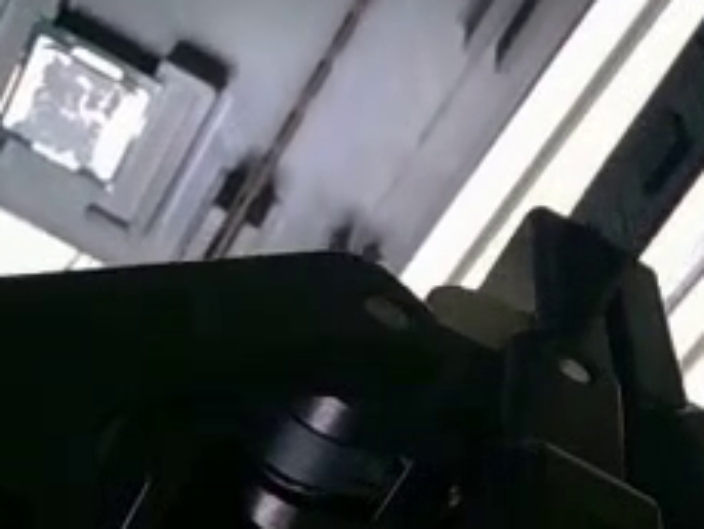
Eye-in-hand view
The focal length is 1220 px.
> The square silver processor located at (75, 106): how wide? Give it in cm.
3.6 centimeters
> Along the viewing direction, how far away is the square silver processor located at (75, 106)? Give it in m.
0.331 meters
